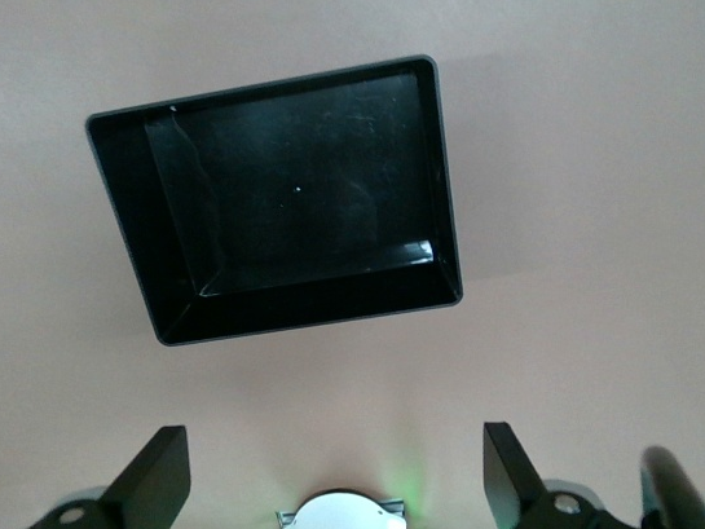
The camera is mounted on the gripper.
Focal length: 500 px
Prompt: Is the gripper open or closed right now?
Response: The gripper is open, with a wide gap between its two jaws.

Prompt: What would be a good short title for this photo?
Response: Empty black tray below a gripper

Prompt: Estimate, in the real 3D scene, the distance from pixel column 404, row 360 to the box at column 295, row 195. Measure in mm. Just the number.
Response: 254

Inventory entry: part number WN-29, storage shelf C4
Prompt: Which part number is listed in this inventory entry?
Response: The part number listed is WN-29.

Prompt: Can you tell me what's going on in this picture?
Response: An empty black rectangular tray sits at an angle on a plain pale surface, with the dark jaws of a gripper showing along the bottom edge.

